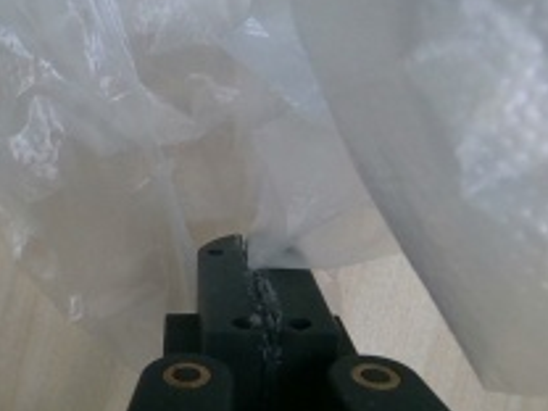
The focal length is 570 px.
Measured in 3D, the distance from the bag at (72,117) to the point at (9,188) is 1.6 cm.
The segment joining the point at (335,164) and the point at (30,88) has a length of 5.3 cm.
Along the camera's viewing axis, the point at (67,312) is 10.1 cm out.
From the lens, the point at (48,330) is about 11.3 cm away.
